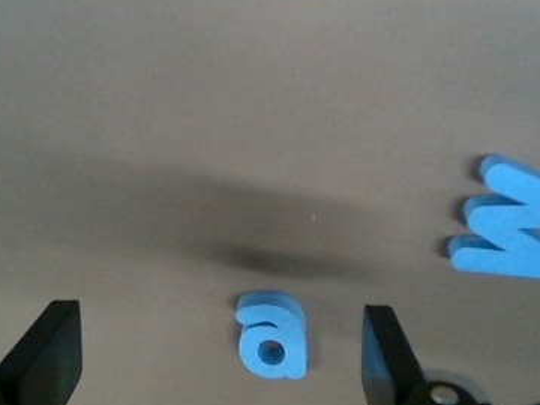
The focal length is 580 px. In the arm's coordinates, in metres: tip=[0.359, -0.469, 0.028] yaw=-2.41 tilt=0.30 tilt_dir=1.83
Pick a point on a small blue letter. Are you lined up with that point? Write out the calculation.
Small blue letter: pixel (272, 317)
Going straight down, the gripper lands at: (244, 261)
Gap right in the image ≈ 0.010 m
Gap up in the image ≈ -0.017 m
Image right, in the arm's axes = (cos(yaw), sin(yaw)) = (cos(-2.41), sin(-2.41)) = (-0.744, -0.668)
Image up, in the arm's axes = (-sin(yaw), cos(yaw)) = (0.668, -0.744)
Move = gap right · image right + gap up · image up = 0.010 · (-0.744, -0.668) + (-0.017) · (0.668, -0.744) = (-0.019, 0.006) m
Target = tip + move = (0.359, -0.469) + (-0.019, 0.006) = (0.340, -0.463) m
Length of the move = √((-0.019)² + 0.006²) = 0.01992 m
Lined up (within 0.02 m)? 0.01992 < 0.02, so yes
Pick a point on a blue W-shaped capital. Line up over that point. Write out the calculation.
Blue W-shaped capital: pixel (531, 201)
Going straight down, the gripper lands at: (244, 261)
Gap right in the image ≈ 0.088 m
Gap up in the image ≈ 0.031 m
Image right, in the arm's axes = (cos(yaw), sin(yaw)) = (cos(-2.41), sin(-2.41)) = (-0.744, -0.668)
Image up, in the arm's axes = (-sin(yaw), cos(yaw)) = (0.668, -0.744)
Move = gap right · image right + gap up · image up = 0.088 · (-0.744, -0.668) + 0.031 · (0.668, -0.744) = (-0.045, -0.082) m
Target = tip + move = (0.359, -0.469) + (-0.045, -0.082) = (0.314, -0.551) m
Length of the move = √((-0.045)² + (-0.082)²) = 0.094 m
Already lined up (within 0.02 m)? 0.094 ≥ 0.02, so no
